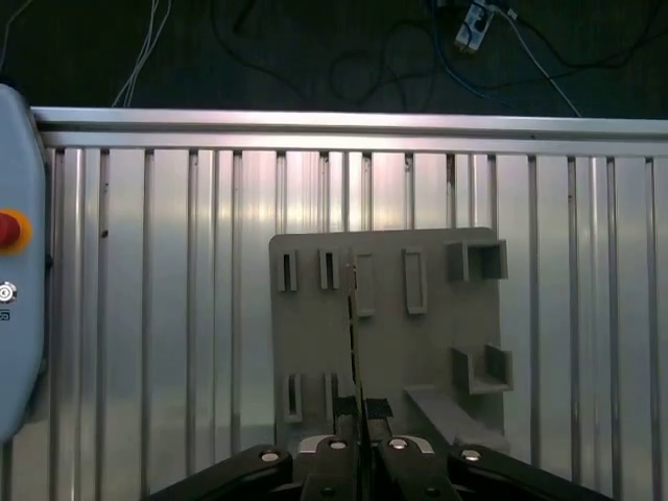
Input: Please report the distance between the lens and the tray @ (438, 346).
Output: Approximately 0.374 m.
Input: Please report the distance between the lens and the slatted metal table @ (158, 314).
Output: Approximately 0.369 m.
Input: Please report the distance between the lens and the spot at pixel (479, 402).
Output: Approximately 0.375 m.
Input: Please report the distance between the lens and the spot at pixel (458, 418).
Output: Approximately 0.281 m.
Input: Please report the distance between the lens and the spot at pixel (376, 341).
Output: Approximately 0.371 m.
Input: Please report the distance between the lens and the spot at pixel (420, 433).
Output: Approximately 0.372 m.
